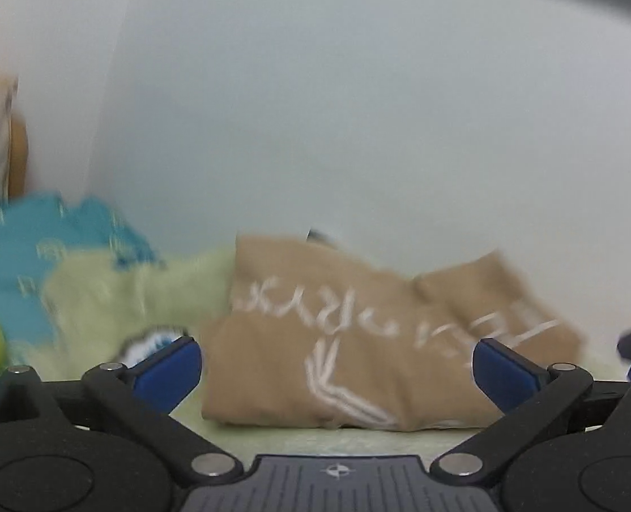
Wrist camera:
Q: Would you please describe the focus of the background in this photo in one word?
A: Blurry
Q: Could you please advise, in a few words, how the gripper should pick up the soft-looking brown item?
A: Pinch a fold gently, then lift slowly.
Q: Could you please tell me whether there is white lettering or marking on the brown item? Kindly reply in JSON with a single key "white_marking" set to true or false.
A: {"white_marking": true}
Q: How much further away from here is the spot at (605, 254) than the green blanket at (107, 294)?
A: 68 millimetres, approximately.
